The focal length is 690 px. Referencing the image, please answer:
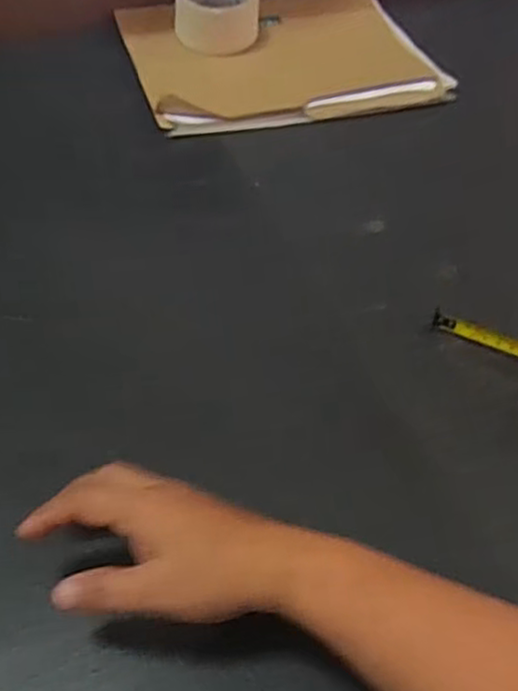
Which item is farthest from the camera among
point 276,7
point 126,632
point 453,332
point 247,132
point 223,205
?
point 276,7

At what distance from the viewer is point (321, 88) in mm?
721

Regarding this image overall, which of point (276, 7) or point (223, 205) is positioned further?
point (276, 7)

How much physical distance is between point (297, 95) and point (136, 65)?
0.554ft

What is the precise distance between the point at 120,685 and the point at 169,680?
0.025m

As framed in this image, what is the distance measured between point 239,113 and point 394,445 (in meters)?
0.388

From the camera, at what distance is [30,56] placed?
2.269 feet

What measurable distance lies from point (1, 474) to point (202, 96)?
17.29 inches

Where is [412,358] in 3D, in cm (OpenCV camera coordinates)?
(11.0, 1.0, 49.9)

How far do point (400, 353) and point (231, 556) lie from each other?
242 millimetres

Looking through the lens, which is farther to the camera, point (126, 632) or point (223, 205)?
point (223, 205)

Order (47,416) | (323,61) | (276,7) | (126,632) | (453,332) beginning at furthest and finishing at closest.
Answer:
(276,7) > (323,61) > (453,332) > (47,416) > (126,632)

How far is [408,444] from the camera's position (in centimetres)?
45.5

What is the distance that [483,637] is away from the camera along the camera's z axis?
0.267 m

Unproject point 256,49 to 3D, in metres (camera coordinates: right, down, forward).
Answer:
(-0.003, -0.313, 0.770)

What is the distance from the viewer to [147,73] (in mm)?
726

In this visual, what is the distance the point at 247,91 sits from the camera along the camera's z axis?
71.2cm

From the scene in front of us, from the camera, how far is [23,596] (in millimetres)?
376

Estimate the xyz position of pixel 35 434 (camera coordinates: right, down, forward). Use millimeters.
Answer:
(-147, 59, 445)

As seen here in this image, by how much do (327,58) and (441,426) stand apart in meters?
0.462

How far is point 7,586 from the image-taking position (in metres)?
0.380

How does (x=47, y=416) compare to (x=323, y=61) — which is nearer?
(x=47, y=416)

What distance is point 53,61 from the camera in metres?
0.698
